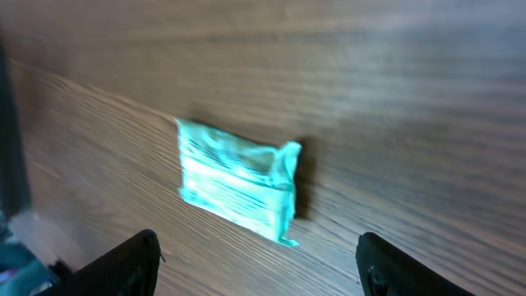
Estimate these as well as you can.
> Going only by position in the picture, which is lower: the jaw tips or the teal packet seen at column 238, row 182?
the jaw tips
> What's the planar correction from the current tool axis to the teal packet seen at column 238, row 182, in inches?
0.7 left, then 1.4 down
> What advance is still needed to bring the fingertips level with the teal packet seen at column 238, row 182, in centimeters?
9.9
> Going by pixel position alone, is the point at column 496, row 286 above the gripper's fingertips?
no
